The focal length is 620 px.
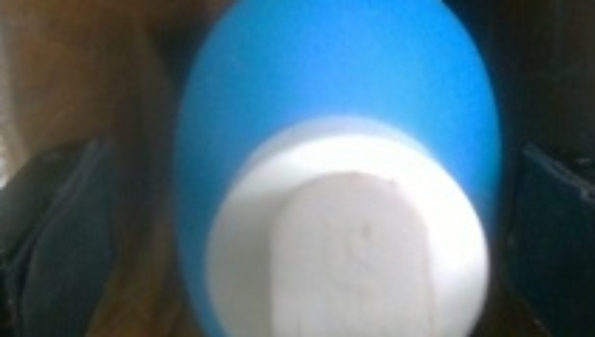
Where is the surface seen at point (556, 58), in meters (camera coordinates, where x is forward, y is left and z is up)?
(0.117, -0.048, 0.021)

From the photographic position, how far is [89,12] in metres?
0.126

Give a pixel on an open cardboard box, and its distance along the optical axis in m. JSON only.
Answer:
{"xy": [58, 9], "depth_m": 0.112}

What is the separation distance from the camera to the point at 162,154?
179 mm

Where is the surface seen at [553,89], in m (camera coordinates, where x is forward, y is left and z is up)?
(0.113, -0.045, 0.014)

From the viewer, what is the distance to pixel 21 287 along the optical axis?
0.214 ft

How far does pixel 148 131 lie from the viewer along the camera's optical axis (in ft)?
0.544

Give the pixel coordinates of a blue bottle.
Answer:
(341, 94)

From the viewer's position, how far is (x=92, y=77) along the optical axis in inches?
5.04

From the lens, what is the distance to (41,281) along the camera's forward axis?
70 mm

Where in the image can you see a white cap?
(347, 264)

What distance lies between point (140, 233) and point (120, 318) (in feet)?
0.076

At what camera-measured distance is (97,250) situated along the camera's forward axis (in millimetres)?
87

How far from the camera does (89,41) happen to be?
0.126m
